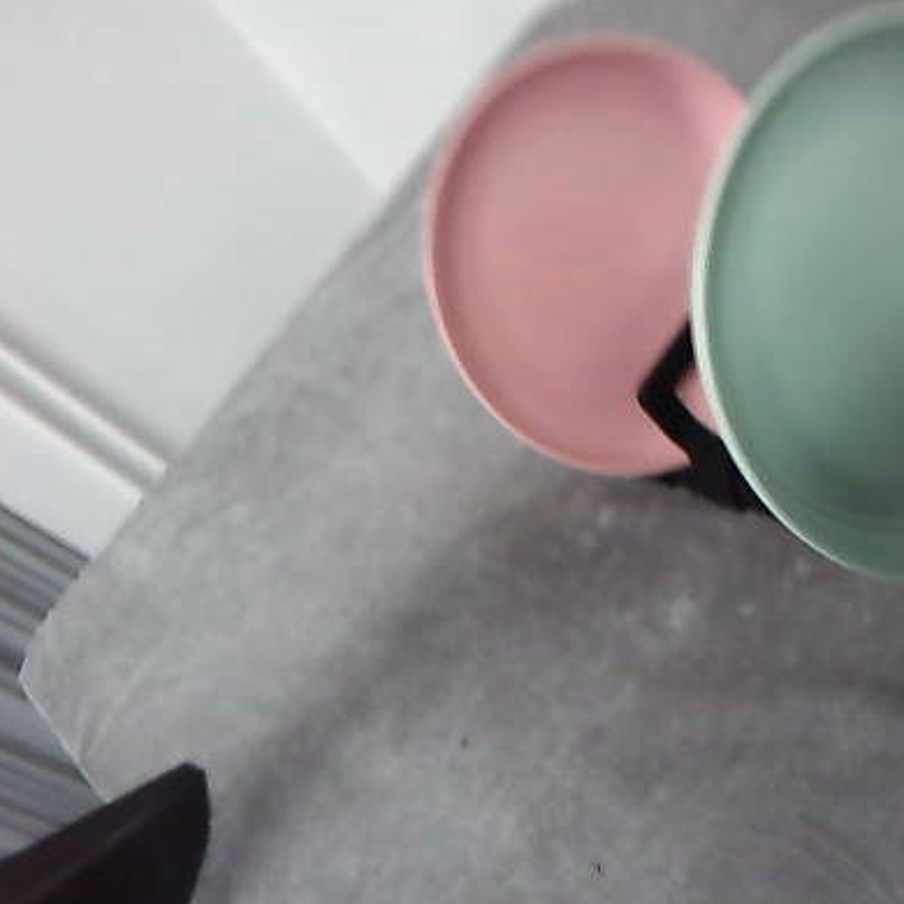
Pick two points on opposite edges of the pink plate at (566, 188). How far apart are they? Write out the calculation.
True span ≈ 19.0 cm
Edge pixels: (538, 448), (605, 38)
Span in pixels = √((605 − 538)² + (448 − 38)²) = 415 px
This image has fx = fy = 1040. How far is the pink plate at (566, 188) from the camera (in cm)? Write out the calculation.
Depth = focal length × true span ÷ span in pixels = 1040 × 19.0 ÷ 415 = 47.6 cm
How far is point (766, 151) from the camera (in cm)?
34.2
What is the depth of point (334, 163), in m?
1.612
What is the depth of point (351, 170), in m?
1.631
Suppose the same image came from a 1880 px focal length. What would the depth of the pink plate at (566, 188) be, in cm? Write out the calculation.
Depth = focal length × true span ÷ span in pixels = 1880 × 19.0 ÷ 415 = 86.1 cm
